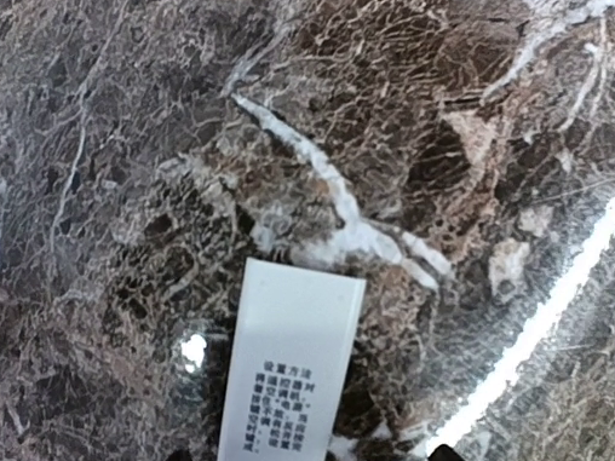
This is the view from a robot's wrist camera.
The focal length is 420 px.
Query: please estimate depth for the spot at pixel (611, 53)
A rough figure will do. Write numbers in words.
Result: four inches
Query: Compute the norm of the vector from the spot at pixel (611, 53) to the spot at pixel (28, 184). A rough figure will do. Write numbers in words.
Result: seven inches
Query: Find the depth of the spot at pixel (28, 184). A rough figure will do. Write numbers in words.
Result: four inches
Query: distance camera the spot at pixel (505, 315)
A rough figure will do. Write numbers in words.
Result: four inches
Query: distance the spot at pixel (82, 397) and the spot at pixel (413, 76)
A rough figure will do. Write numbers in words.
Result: five inches
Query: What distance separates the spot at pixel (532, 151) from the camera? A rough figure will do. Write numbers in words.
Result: four inches
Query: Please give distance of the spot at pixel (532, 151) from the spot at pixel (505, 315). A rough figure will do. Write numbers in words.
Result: two inches
